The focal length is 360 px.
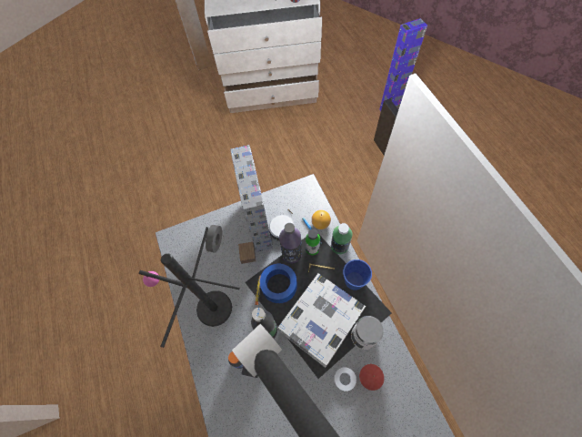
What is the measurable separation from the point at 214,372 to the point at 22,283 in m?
1.785

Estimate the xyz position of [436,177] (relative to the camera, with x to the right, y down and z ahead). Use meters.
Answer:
(0.465, -0.129, 1.136)

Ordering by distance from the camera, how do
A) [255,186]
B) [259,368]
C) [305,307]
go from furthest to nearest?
[305,307]
[255,186]
[259,368]

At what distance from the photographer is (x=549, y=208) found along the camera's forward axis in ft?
7.324

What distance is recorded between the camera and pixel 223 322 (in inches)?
42.00

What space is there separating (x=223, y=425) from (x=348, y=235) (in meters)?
0.626

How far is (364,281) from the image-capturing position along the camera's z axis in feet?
3.609

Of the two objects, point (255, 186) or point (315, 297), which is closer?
point (255, 186)

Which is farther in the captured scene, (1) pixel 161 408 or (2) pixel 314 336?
(1) pixel 161 408

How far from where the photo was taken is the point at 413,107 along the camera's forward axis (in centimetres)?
111.9

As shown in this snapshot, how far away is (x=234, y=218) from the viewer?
123.6 cm

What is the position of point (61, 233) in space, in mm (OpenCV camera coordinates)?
(-1466, 96, 2278)

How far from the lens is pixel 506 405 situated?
1236 mm

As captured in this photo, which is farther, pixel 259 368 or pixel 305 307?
pixel 305 307

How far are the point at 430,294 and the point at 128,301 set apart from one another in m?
1.631

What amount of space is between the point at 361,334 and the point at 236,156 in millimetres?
588

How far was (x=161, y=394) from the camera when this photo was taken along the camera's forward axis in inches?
72.06

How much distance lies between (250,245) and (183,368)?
3.614 ft

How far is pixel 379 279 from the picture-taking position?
204.2cm

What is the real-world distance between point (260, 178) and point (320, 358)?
161.3cm

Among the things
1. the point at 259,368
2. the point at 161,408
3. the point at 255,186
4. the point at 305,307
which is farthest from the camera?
the point at 161,408

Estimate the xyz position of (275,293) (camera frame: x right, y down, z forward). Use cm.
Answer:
(-4.7, 22.3, 106.1)

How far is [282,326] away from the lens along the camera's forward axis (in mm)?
1006
